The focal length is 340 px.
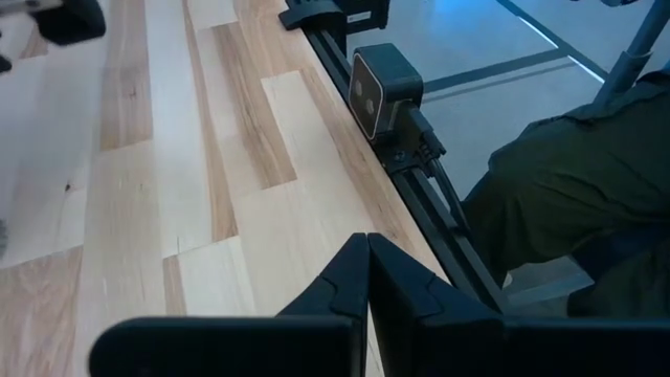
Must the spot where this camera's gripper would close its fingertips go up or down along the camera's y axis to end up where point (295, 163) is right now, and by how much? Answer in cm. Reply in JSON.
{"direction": "up", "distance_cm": 3.8}

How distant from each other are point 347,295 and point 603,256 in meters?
0.609

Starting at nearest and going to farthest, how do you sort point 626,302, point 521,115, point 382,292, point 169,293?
point 382,292 < point 169,293 < point 626,302 < point 521,115

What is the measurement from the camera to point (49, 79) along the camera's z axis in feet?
0.945

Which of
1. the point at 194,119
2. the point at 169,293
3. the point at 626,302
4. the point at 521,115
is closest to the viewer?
the point at 169,293

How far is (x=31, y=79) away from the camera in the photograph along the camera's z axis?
289 millimetres

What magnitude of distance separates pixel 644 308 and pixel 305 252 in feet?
1.567

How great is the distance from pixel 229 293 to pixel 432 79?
1.535 metres

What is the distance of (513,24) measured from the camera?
5.888 feet

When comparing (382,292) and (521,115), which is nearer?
(382,292)

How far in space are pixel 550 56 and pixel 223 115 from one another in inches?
72.39

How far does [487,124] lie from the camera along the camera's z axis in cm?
132.6

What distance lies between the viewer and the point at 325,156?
225 mm

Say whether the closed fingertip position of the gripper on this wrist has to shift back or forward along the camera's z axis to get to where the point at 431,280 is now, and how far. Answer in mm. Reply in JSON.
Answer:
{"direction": "back", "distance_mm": 37}

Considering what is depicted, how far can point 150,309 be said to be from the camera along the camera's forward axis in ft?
0.560

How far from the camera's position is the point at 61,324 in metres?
0.169

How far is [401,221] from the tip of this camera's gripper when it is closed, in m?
0.088

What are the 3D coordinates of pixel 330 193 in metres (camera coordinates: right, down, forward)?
(-0.005, 0.000, 0.208)

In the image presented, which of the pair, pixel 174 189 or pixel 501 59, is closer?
pixel 174 189

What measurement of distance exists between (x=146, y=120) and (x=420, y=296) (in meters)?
0.257

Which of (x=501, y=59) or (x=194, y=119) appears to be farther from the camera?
(x=501, y=59)

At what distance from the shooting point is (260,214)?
0.201 metres

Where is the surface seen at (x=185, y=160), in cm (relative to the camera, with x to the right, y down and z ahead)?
(-10.2, -2.2, 22.8)

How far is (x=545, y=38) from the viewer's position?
1.701 m

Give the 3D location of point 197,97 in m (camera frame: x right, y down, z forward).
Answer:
(-0.110, -0.075, 0.265)

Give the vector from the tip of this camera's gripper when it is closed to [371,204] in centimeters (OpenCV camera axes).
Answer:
(1.0, -1.2, 9.2)

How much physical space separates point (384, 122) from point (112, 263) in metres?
0.173
